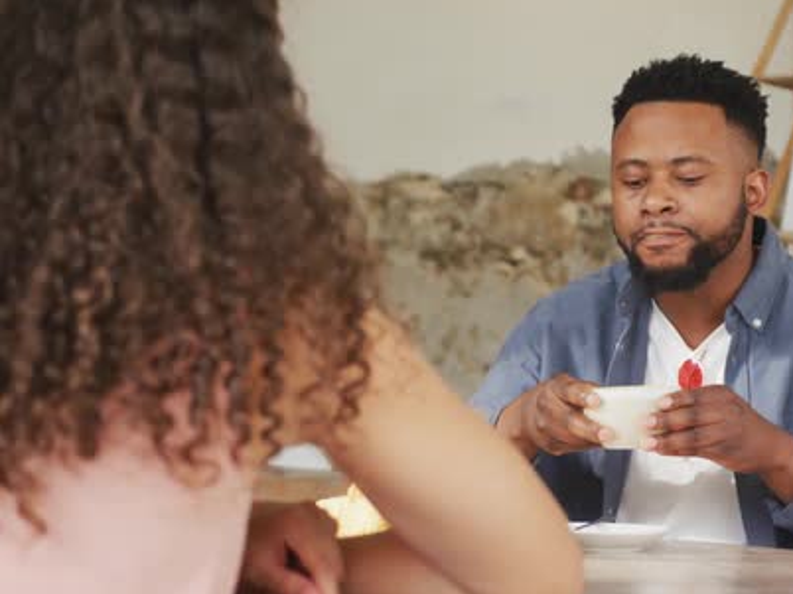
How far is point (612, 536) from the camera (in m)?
1.917
